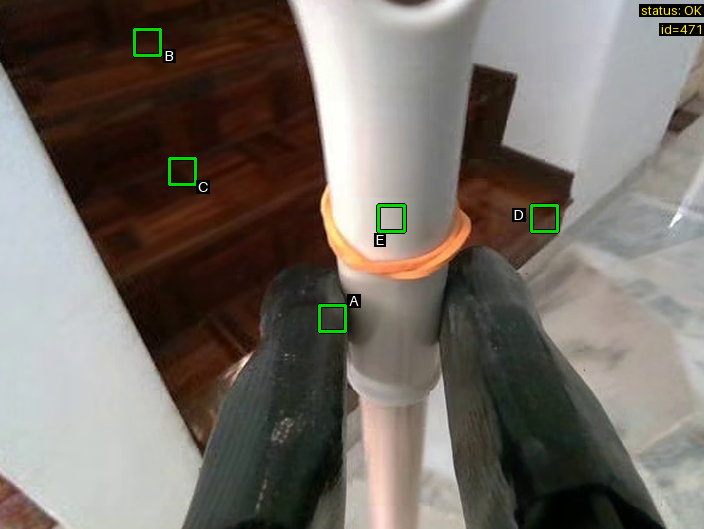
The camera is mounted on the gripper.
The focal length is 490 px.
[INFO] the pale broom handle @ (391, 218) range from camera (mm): 71
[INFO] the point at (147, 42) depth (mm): 878
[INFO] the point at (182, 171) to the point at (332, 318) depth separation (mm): 776
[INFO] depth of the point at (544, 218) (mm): 976
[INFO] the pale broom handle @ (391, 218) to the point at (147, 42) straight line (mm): 974
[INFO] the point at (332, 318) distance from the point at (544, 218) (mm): 986
